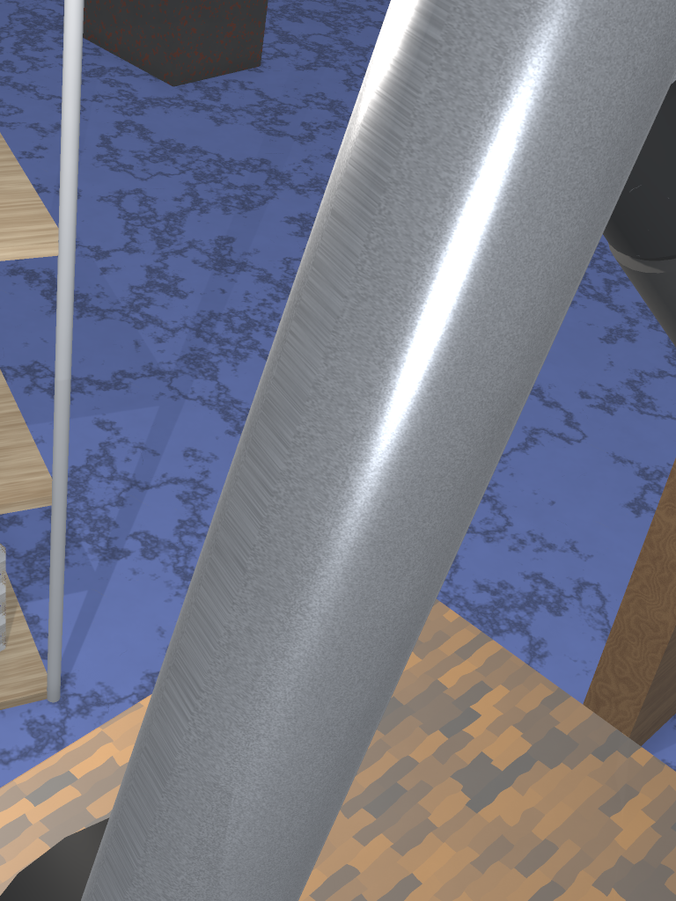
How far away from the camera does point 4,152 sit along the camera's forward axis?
1.41 meters

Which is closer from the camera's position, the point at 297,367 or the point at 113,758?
the point at 297,367

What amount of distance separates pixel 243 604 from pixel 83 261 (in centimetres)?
227.8

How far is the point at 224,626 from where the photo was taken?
1.061 feet

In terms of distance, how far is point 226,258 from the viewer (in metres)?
2.61

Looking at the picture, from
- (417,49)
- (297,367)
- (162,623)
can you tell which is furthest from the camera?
(162,623)

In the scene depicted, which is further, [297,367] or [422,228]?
[297,367]

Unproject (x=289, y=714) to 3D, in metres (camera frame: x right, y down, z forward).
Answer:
(-0.012, 0.065, 0.326)

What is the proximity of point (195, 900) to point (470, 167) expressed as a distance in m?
0.21

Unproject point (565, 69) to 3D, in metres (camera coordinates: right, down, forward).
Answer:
(0.043, -0.072, 0.250)

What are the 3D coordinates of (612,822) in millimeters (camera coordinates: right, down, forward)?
(155, 211, 751)

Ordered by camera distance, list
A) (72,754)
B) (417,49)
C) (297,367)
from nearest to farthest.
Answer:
(417,49), (297,367), (72,754)

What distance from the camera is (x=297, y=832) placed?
0.35 metres

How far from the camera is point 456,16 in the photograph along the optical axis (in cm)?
25.3

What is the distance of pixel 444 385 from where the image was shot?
28.2 cm

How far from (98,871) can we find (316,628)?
12.5 cm

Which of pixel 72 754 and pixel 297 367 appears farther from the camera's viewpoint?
pixel 72 754

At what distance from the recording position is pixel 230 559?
0.32m

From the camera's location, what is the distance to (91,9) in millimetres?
3350

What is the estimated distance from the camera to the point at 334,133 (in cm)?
317.2

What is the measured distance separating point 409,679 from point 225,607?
0.51m

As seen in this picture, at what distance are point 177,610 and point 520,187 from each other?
62.53 inches

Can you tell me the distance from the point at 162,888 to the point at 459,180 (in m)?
0.21
